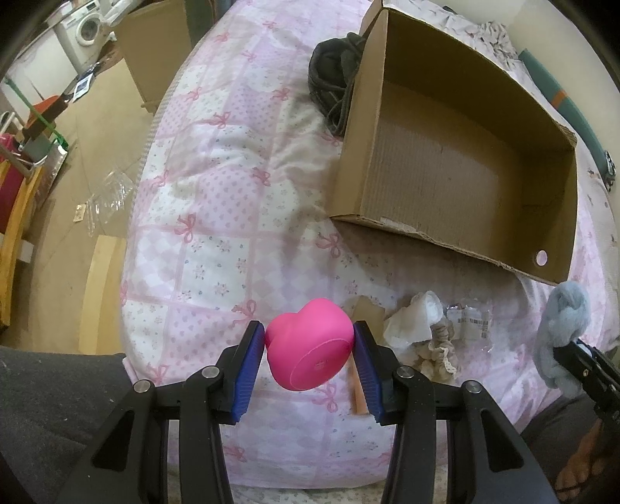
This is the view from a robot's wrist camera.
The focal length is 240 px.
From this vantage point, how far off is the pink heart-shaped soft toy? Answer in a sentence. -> The pink heart-shaped soft toy has a depth from the camera of 9.4 cm.
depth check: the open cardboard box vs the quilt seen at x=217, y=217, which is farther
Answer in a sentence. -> When the open cardboard box and the quilt are compared by camera distance, the farther is the open cardboard box.
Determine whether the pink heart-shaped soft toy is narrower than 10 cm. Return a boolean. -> true
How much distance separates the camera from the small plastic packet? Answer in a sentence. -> Measured from the camera, the small plastic packet is 18.9 cm away.
